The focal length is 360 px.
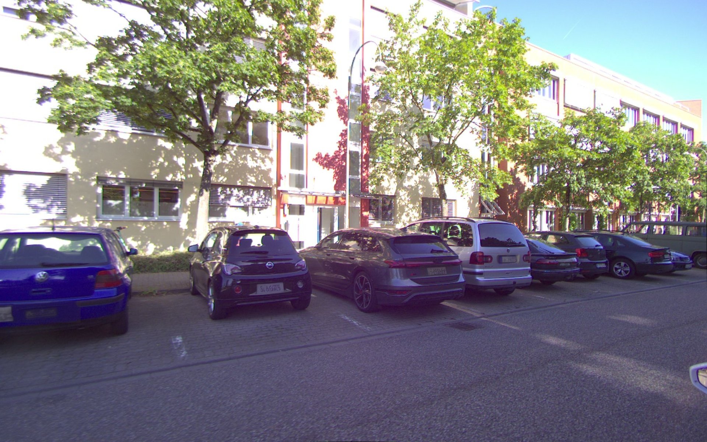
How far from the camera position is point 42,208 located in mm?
13183

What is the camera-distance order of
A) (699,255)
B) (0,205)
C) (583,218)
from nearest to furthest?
(0,205) → (699,255) → (583,218)

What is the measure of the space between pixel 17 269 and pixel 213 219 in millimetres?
12287

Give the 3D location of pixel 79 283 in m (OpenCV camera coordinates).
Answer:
(-3.33, 0.69, 4.36)

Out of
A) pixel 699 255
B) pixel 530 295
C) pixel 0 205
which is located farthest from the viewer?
pixel 699 255

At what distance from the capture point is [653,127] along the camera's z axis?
27.4 m

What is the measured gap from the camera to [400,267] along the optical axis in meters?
6.02

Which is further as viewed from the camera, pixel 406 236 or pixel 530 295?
pixel 530 295

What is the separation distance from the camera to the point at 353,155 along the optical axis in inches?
793

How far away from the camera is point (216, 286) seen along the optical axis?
5.65 metres

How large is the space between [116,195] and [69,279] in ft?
38.9

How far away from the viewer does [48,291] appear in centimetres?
420

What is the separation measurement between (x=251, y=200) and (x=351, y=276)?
11.4 metres

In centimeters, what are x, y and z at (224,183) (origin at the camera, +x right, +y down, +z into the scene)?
(-591, -173, 1621)

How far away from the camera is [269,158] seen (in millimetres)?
17252

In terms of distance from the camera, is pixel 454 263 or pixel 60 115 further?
pixel 60 115

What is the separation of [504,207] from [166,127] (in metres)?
22.6

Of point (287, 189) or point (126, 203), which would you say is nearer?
point (126, 203)

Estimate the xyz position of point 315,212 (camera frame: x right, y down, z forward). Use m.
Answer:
(-2.05, -0.52, 18.17)

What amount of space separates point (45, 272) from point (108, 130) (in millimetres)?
12176

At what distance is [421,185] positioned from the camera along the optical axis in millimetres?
22098

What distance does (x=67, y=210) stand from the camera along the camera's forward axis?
13406mm

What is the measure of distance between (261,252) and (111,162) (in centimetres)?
1165
